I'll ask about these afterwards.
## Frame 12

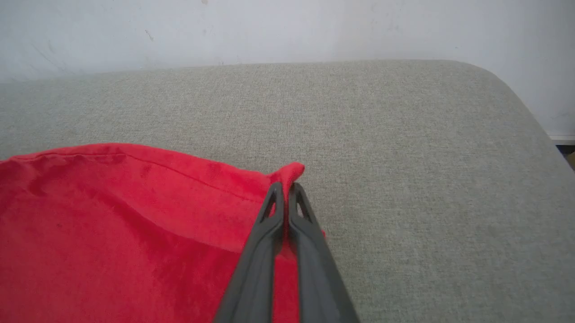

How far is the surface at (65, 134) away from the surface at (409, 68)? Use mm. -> 437
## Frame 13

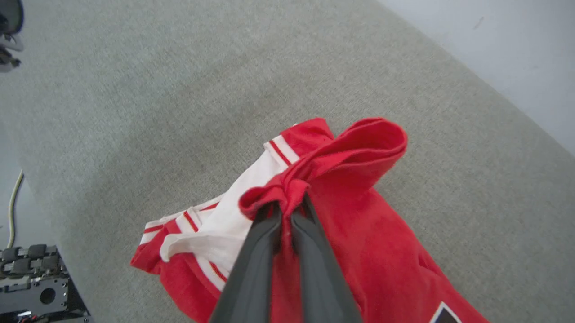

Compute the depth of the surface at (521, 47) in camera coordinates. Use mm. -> 312
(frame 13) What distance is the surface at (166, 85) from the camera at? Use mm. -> 205
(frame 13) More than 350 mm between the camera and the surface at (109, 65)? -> No.
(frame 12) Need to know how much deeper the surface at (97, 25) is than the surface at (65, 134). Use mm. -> 147
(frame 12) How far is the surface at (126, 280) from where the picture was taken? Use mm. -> 147
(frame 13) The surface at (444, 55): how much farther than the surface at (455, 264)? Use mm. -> 99
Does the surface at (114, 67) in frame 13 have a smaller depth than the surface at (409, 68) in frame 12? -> Yes.
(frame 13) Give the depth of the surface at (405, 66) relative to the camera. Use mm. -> 244
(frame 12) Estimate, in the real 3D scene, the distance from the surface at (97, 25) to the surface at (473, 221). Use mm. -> 615
